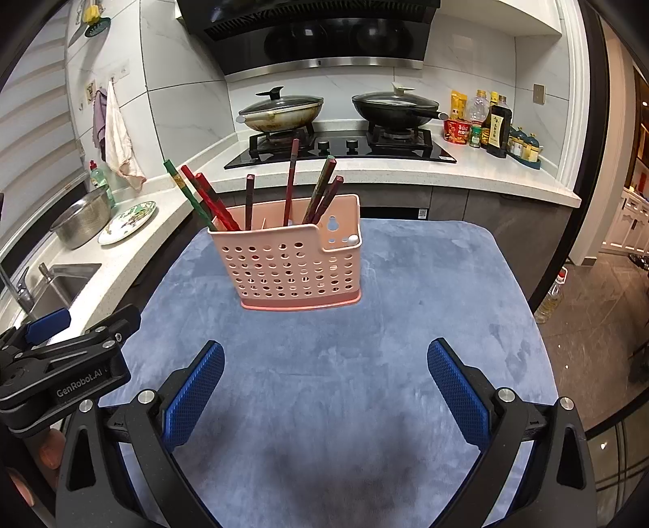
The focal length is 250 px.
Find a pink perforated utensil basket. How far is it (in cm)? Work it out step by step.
Pixel: (307, 266)
Endpoints: (223, 261), (360, 249)
Apparent size = √((360 − 223)² + (261 − 249)²) = 138 px
True size ≈ 17.8 cm
Distance from the camera = focal length × true size / apparent size = 250 × 17.8 / 138 = 32.2 cm
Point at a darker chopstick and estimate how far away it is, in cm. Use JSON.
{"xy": [329, 163], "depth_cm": 21.4}
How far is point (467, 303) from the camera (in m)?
0.347
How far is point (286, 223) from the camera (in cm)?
33.3
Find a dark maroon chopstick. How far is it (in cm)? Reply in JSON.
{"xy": [332, 189], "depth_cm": 22.5}
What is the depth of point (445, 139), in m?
0.906
